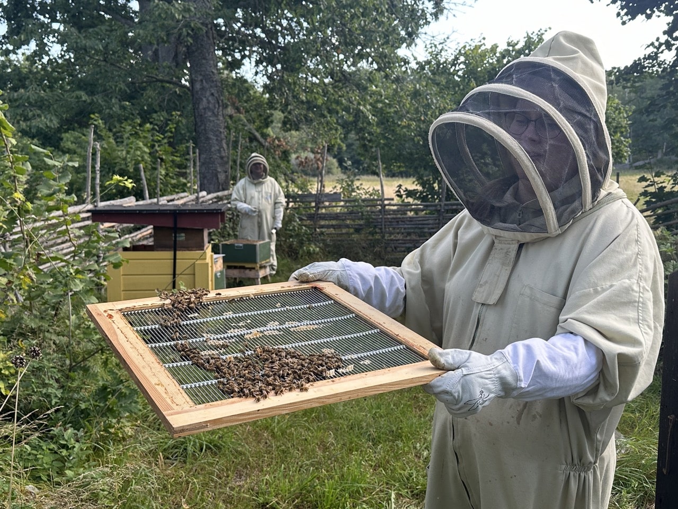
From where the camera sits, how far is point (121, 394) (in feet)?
11.5

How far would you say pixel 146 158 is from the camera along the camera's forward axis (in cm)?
995

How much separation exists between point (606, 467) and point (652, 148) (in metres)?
7.68

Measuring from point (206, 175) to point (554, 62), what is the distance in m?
10.5

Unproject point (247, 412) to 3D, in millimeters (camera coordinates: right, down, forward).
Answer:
(-222, 383, 1346)

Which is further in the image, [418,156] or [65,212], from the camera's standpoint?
[418,156]

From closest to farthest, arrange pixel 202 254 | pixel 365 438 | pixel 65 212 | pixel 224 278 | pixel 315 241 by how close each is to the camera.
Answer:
pixel 65 212 < pixel 365 438 < pixel 202 254 < pixel 224 278 < pixel 315 241

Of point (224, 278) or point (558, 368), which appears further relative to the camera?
point (224, 278)

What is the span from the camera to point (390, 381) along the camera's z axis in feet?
4.93

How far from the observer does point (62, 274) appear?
3.18 meters

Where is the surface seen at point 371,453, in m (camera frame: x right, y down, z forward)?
(0.21, 1.30, 3.62)

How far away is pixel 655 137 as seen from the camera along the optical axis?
733 cm

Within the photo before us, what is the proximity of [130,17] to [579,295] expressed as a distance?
1506 centimetres

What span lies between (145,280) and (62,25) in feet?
32.9

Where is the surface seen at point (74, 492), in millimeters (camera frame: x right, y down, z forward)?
(-1386, 1244, 2900)

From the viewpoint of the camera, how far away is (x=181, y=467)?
11.1 feet

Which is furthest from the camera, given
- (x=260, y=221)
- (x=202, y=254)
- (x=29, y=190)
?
(x=260, y=221)

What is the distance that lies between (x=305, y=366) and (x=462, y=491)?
0.87 meters

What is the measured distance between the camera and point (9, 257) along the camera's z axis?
2957 mm

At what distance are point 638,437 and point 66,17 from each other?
14.6 meters

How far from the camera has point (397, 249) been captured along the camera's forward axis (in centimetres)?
1131

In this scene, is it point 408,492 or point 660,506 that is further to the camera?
point 408,492

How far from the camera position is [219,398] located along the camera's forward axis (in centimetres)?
148
